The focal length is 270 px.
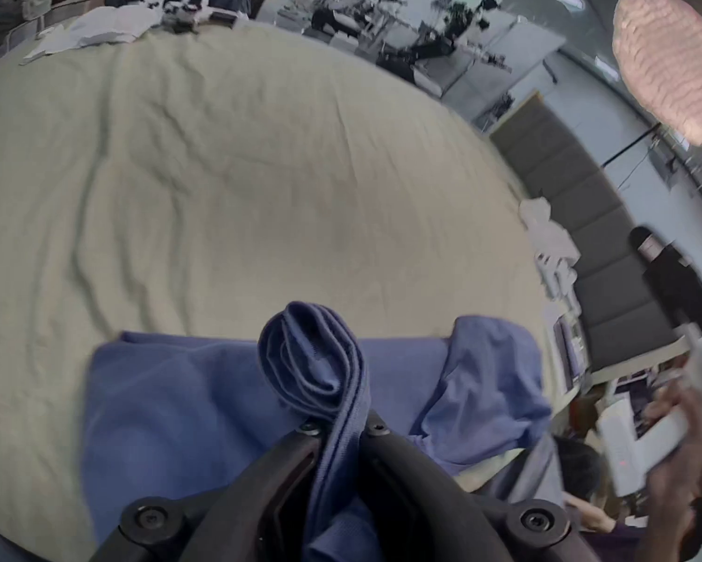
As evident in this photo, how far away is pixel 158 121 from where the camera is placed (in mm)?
206

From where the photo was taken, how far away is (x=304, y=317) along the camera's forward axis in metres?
0.107

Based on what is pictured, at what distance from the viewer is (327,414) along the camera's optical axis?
92 mm

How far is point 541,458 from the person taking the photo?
0.948 ft

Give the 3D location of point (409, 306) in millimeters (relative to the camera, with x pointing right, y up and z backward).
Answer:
(60, -26, -267)

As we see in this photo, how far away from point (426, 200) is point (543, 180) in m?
0.819

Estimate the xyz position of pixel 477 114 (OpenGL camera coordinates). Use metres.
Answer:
(1.353, 1.804, -2.293)

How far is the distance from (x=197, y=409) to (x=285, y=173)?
234 mm

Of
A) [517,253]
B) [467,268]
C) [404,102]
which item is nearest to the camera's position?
[467,268]

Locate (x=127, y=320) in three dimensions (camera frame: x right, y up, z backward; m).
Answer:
(-0.145, -0.023, -0.131)

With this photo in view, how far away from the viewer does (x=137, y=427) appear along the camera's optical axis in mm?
104

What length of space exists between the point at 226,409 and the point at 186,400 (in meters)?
0.025

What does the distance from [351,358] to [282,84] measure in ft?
1.510

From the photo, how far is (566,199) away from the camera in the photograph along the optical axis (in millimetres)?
741

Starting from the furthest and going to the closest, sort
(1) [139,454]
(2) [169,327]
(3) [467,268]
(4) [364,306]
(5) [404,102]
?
1. (5) [404,102]
2. (3) [467,268]
3. (4) [364,306]
4. (2) [169,327]
5. (1) [139,454]

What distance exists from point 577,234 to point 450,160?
0.594 meters

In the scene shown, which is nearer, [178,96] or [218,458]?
[218,458]

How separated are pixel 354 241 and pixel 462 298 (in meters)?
0.167

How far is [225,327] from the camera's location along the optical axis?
166 millimetres

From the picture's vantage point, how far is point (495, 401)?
8.73 inches

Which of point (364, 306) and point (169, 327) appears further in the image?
point (364, 306)

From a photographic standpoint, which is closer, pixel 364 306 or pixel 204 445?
pixel 204 445

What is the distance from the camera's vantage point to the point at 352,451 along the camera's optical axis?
0.258 ft
